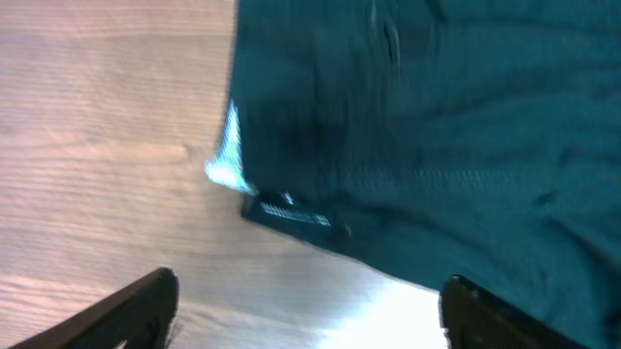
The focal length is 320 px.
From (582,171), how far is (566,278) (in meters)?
0.078

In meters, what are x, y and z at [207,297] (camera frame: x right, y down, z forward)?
(-0.083, 0.097, 0.249)

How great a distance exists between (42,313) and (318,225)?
24.6 cm

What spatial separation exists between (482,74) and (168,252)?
0.903ft

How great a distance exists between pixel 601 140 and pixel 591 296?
111mm

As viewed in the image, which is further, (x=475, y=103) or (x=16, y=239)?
(x=16, y=239)

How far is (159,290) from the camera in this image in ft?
0.276

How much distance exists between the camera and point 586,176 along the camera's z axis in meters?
0.220

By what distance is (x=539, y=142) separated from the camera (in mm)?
223

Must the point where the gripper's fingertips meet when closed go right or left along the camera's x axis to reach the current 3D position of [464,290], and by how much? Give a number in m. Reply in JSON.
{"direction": "right", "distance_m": 0.042}

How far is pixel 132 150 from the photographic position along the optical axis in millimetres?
252

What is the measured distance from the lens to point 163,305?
87mm

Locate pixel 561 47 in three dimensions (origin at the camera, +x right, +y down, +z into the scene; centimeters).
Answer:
(17.6, -9.1, 22.0)

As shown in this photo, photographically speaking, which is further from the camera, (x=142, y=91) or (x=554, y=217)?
(x=142, y=91)

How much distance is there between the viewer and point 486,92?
0.742ft

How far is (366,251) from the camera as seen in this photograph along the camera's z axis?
237 millimetres

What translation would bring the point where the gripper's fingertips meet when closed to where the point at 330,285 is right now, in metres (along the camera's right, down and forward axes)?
(0.015, 0.050, 0.145)

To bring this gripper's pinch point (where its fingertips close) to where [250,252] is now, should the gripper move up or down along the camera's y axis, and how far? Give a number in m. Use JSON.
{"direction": "down", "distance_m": 0.026}

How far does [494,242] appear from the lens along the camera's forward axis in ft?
0.748

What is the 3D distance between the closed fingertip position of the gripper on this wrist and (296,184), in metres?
0.147

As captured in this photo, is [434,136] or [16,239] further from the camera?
[16,239]

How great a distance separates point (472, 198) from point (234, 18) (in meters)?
0.225

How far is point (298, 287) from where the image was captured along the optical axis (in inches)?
9.55

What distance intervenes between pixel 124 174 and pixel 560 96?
333 mm

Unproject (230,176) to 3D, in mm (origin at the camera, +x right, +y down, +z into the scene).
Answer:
(-63, 1, 245)
